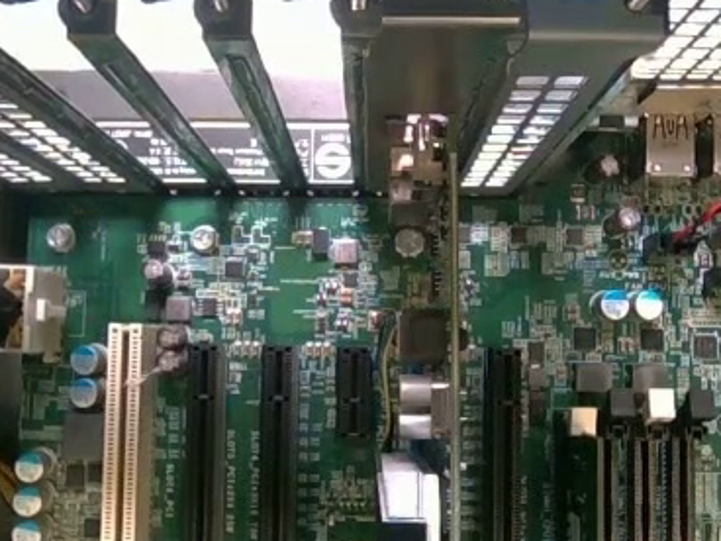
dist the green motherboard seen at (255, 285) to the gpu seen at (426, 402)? roughly 8.1 centimetres
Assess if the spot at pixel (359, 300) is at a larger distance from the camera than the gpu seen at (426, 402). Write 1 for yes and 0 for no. 1
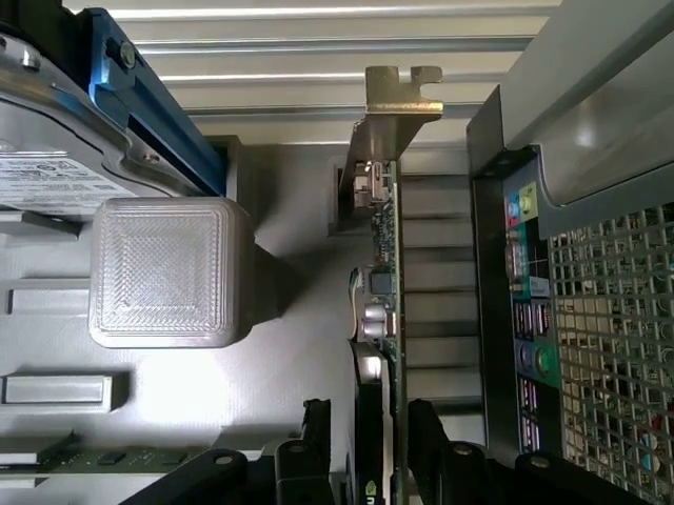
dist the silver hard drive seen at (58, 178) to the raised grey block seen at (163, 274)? roughly 9.4 centimetres
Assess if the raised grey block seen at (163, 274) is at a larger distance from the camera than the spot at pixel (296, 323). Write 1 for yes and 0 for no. 0
